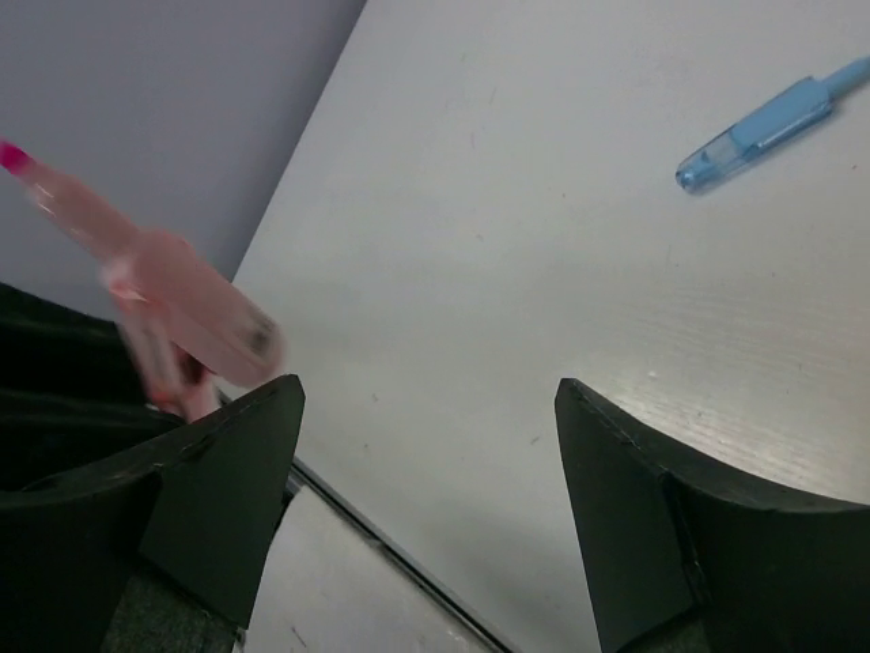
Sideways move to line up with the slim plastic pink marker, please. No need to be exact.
left: 2 inches
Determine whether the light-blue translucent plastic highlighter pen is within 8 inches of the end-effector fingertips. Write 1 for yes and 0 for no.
0
